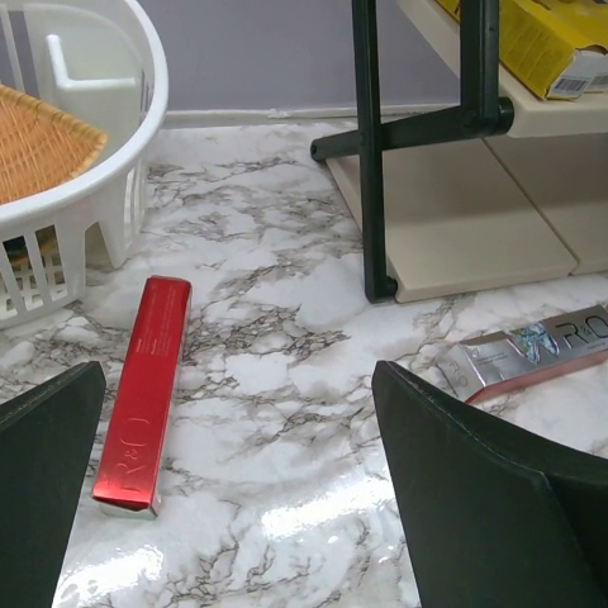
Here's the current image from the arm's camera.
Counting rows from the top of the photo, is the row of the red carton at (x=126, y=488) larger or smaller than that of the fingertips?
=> The row number is larger for the red carton at (x=126, y=488).
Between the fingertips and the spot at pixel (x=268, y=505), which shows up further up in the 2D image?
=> In the 2D image, the fingertips appear further up.
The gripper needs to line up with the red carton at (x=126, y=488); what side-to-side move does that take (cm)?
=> For the red carton at (x=126, y=488): 8 cm to the left.
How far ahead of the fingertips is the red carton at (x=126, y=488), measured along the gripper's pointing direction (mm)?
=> 40 mm or so.
